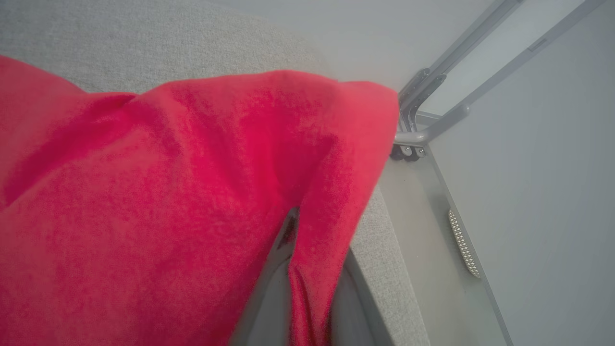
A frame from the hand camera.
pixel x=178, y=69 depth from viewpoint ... 17.6cm
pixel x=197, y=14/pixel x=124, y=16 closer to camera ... pixel x=124, y=16
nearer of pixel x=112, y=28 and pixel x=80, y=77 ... pixel x=80, y=77
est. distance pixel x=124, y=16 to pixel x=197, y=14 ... 6.4cm
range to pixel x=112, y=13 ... 18.0cm
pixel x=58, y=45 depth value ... 14.6cm
